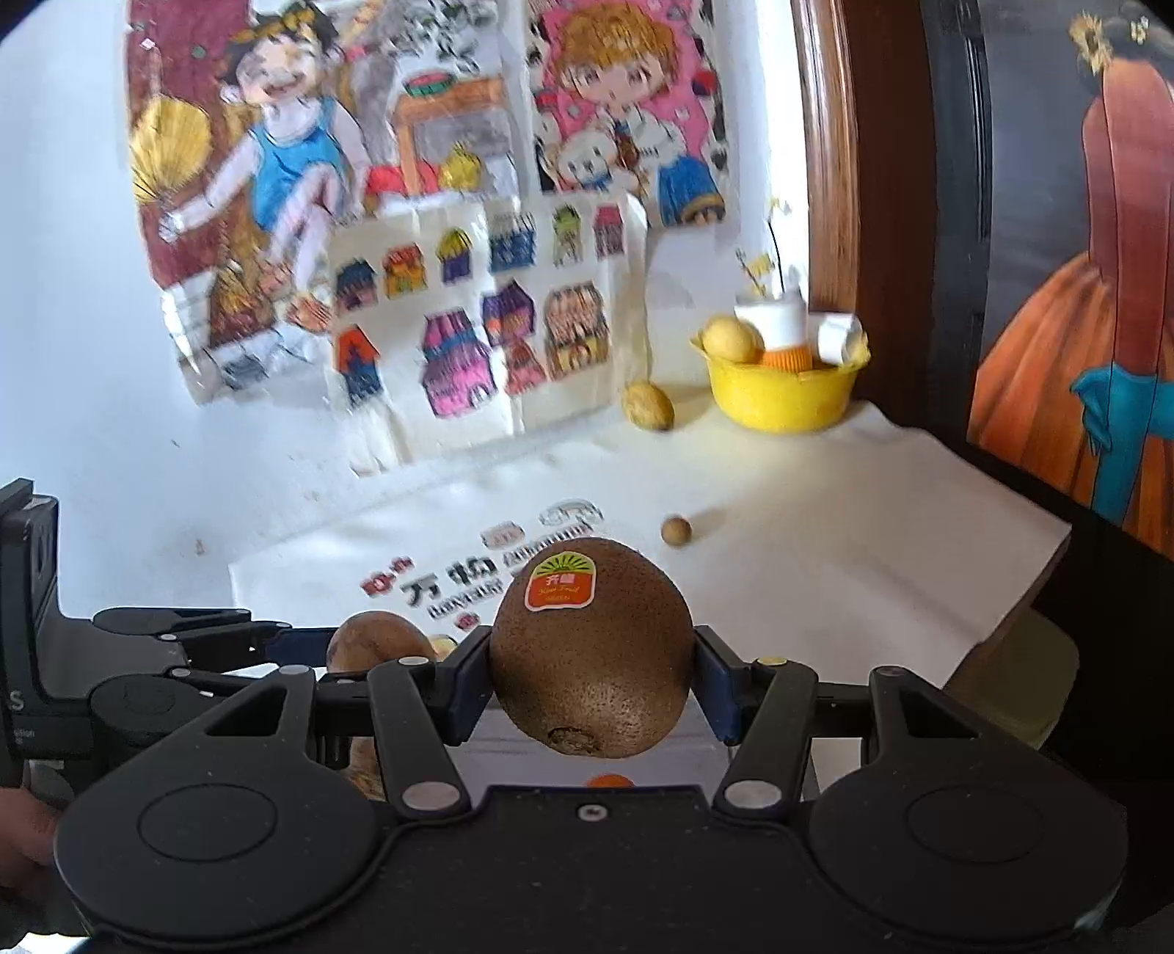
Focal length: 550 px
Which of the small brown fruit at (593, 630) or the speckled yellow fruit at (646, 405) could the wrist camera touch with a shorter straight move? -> the small brown fruit
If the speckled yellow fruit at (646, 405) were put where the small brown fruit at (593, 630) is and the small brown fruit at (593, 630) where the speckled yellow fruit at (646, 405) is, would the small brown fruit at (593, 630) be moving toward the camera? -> no
